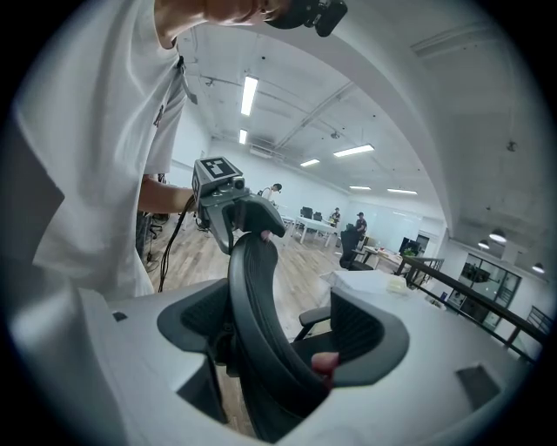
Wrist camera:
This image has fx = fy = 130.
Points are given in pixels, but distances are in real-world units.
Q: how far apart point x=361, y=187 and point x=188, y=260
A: About 6.42 m.
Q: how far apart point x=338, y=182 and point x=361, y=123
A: About 3.47 m.
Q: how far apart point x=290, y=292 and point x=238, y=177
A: About 1.76 m.
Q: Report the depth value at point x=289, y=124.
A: About 3.21 m.
